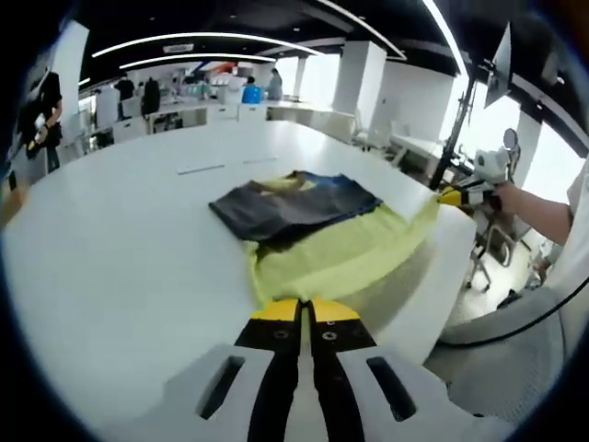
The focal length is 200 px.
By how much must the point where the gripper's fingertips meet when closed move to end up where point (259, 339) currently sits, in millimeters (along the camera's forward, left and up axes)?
(-54, 16, -1)

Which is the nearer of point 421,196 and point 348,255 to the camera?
point 348,255

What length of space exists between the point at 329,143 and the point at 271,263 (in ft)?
2.298

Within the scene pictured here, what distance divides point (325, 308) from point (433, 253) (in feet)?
1.104

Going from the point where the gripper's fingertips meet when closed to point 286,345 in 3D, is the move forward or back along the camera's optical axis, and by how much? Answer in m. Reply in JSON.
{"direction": "back", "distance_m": 0.057}

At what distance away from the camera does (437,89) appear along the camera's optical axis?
2798mm

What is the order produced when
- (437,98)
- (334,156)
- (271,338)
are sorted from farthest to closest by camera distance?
1. (437,98)
2. (334,156)
3. (271,338)

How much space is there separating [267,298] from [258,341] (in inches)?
5.70

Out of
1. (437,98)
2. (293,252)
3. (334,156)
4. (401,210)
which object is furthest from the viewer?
(437,98)

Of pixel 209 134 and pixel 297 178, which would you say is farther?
pixel 209 134

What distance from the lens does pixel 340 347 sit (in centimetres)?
6.5

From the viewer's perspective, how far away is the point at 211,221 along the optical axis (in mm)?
298

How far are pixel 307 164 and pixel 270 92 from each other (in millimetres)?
3939

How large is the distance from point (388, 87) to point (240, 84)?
364.4 cm

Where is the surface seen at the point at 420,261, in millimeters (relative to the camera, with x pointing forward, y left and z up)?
(298, -209, -77)

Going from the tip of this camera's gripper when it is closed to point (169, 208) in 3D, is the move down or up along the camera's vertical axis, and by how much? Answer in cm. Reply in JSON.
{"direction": "up", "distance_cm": 6.9}

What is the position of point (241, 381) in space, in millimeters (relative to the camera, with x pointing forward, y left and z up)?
(44, 20, -52)

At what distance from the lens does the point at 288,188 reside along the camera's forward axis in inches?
16.23

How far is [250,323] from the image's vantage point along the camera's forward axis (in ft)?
0.270

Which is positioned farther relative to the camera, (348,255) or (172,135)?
(172,135)

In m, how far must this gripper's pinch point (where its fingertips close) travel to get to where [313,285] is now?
0.016

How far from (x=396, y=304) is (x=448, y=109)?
466.9 centimetres

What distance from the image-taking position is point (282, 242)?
0.284m

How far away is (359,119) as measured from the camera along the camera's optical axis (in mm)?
3266

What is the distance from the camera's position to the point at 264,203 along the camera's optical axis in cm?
34.9

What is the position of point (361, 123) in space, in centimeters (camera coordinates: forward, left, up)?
(332.7, -111.7, 181.7)

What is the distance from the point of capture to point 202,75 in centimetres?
419.3
